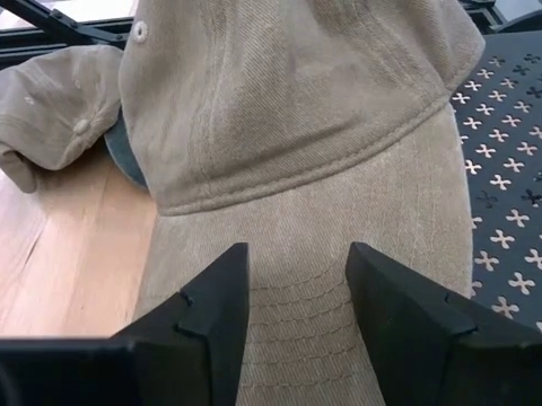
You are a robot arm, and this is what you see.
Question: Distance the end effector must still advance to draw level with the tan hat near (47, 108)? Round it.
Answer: 10 inches

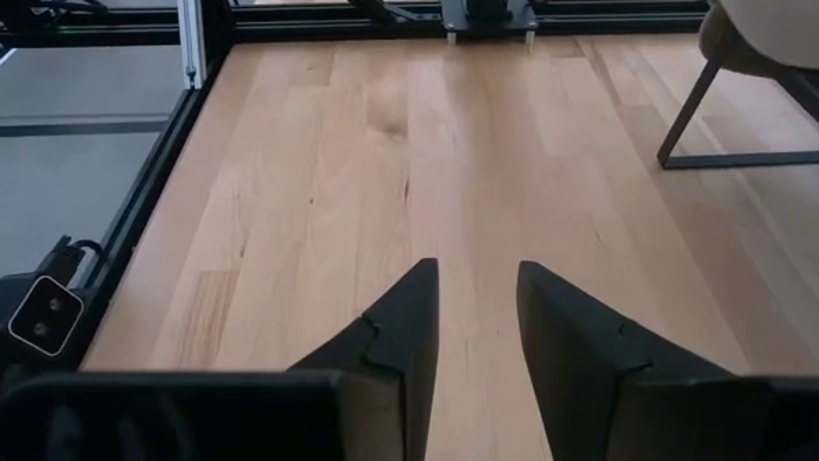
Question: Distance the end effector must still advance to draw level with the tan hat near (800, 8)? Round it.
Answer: 9 inches

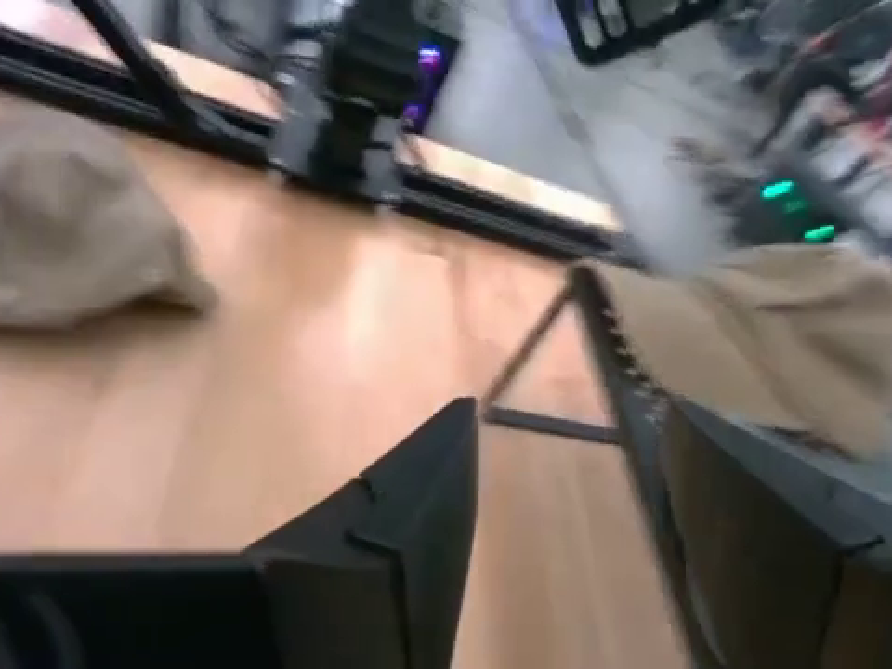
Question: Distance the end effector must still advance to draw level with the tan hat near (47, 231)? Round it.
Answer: 10 inches

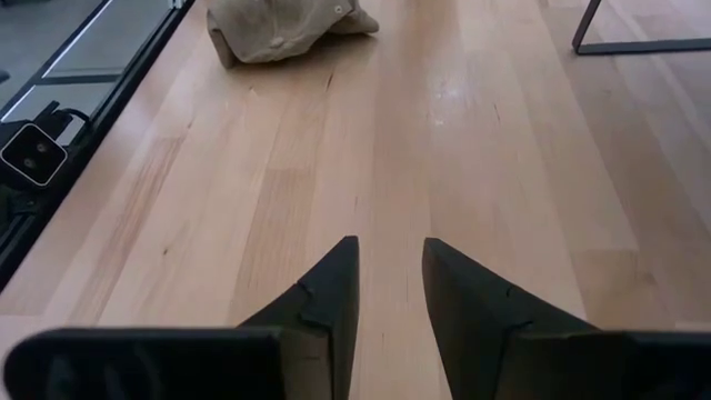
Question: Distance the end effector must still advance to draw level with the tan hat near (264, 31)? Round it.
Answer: 13 inches

